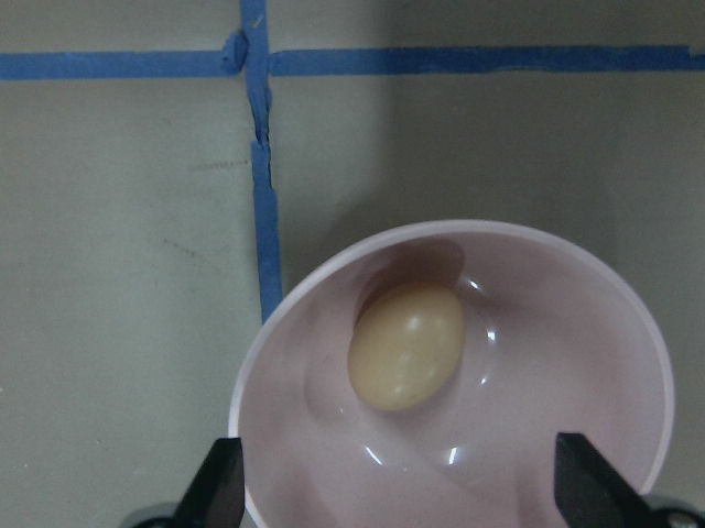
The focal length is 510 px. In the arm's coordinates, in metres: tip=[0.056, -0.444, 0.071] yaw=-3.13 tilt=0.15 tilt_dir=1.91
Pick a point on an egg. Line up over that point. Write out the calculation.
Egg: at (404, 352)
Going straight down, the gripper lands at: (383, 391)
Offset right in the image ≈ 0.008 m
Offset up in the image ≈ 0.015 m
Image right, in the arm's axes = (cos(yaw), sin(yaw)) = (cos(-3.13), sin(-3.13)) = (-1.000, -0.012)
Image up, in the arm's axes = (-sin(yaw), cos(yaw)) = (0.012, -1.000)
Move = offset right * image right + offset up * image up = 0.008 * (-1.000, -0.012) + 0.015 * (0.012, -1.000) = (-0.008, -0.015) m
Target = tip + move = (0.056, -0.444) + (-0.008, -0.015) = (0.048, -0.459) m
Distance to move = sqrt((-0.008)^2 + (-0.015)^2) = 0.017 m
Lined up before moving (within 0.02 m)? 0.017 < 0.02, so yes
